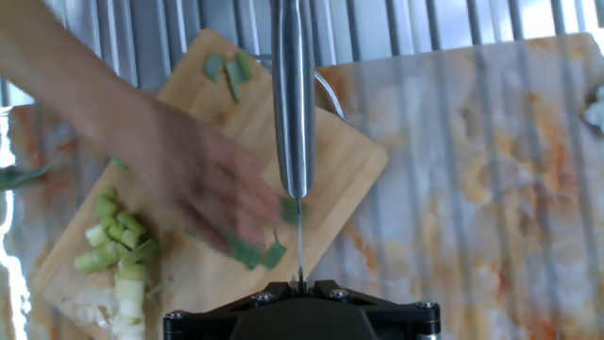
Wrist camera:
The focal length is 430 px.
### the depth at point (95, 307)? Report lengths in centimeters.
46.6 cm

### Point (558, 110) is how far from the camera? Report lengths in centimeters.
41.8 cm

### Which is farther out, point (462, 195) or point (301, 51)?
point (462, 195)

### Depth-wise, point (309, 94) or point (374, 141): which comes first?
point (309, 94)

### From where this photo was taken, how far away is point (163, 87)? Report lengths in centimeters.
45.2 cm

